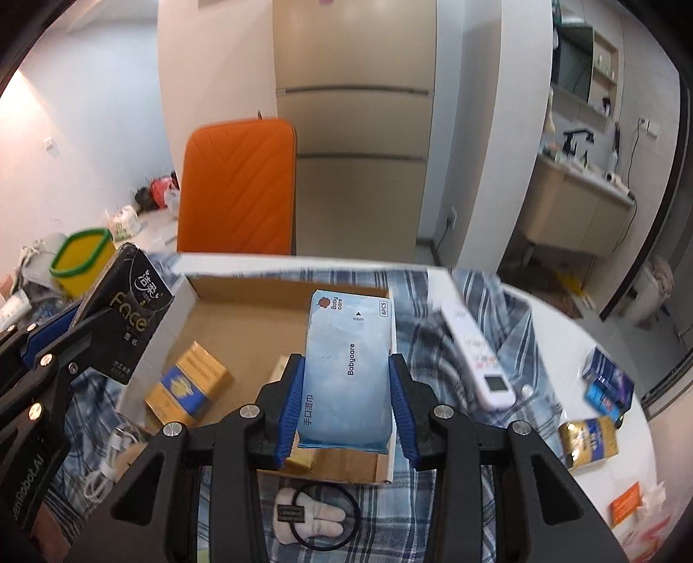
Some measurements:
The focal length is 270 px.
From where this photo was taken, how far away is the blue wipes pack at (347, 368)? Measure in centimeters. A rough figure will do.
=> I'd say 11 cm.
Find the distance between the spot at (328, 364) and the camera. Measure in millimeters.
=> It's roughly 115 mm from the lens.
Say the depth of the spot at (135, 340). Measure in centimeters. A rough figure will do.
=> 10 cm from the camera.
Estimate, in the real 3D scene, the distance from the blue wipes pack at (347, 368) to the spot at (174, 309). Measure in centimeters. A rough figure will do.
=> About 24 cm.
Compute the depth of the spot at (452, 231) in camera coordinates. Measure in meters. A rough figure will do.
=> The spot at (452, 231) sits about 1.26 m away.
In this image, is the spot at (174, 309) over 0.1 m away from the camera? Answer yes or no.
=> Yes
